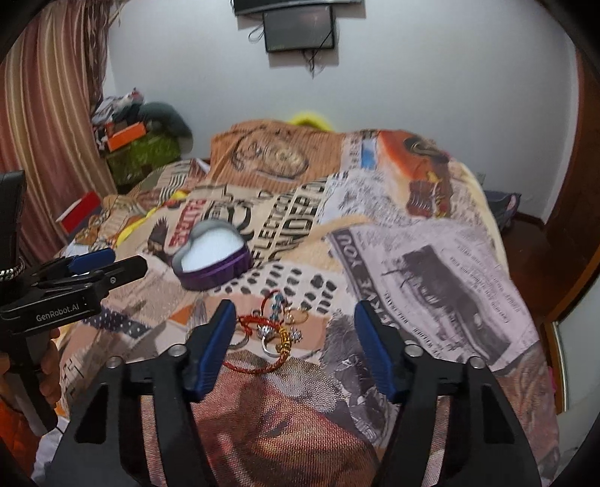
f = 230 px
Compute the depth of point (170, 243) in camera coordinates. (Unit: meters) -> Approx. 0.339 m.
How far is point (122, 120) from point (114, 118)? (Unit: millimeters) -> Approx. 106 mm.
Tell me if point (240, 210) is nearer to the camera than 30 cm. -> No.
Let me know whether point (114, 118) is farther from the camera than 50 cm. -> Yes.
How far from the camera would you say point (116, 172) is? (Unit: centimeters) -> Approx. 132.6 cm.
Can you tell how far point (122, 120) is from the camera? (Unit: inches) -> Approx. 42.3 in.
